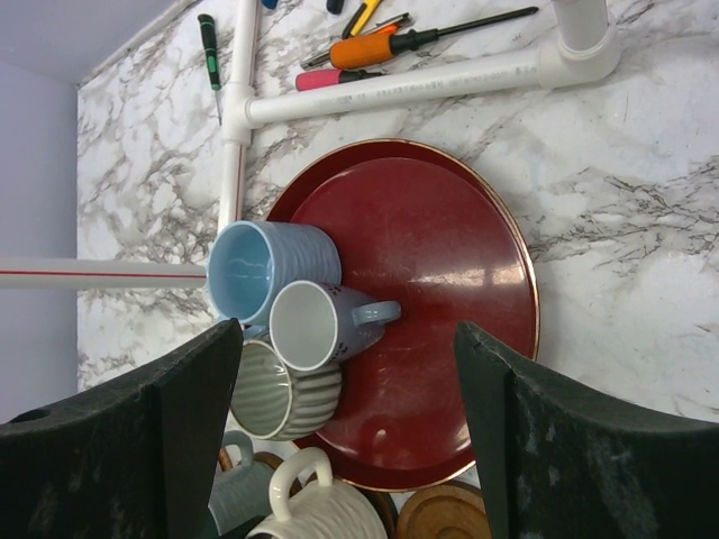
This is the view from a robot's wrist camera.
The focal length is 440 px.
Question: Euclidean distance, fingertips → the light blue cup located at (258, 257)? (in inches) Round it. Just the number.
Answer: 13

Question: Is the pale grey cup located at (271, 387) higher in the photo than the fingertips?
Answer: no

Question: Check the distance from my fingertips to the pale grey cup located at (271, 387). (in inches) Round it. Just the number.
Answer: 12

